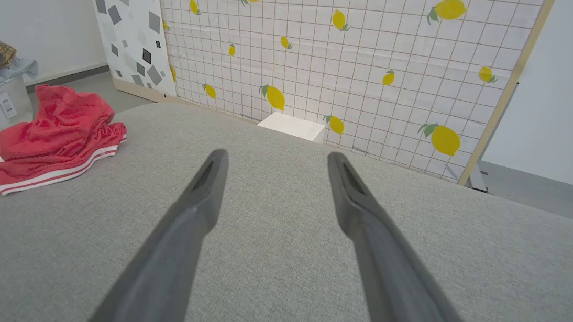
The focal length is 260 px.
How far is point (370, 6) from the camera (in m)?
0.74
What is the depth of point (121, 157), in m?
0.39
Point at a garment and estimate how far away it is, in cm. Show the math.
Pixel: (53, 140)
Opposite edges: (17, 191), (97, 95)
Apparent size = √((97 - 17)² + (191 - 95)²) = 125 px
Real size ≈ 15.8 cm
Distance = focal length × real size / apparent size = 260 × 15.8 / 125 = 32.9 cm
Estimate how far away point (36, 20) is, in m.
1.48
